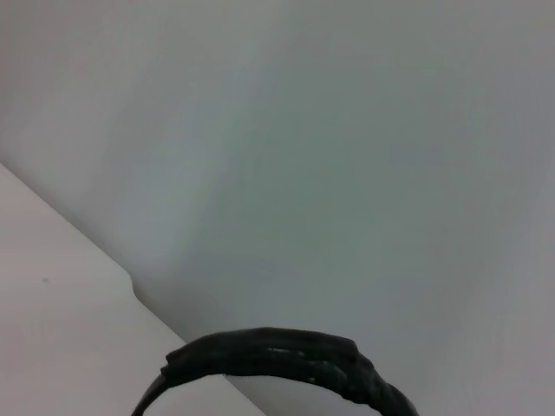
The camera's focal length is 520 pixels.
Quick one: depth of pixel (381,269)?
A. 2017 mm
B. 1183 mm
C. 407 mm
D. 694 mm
C
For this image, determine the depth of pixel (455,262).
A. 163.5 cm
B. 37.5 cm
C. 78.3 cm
B
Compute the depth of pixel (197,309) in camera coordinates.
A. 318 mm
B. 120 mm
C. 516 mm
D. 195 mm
C
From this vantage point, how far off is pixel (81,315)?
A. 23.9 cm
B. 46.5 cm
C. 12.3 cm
B
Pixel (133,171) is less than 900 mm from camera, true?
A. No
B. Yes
B
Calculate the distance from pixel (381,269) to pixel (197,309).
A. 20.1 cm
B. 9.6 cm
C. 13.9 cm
A
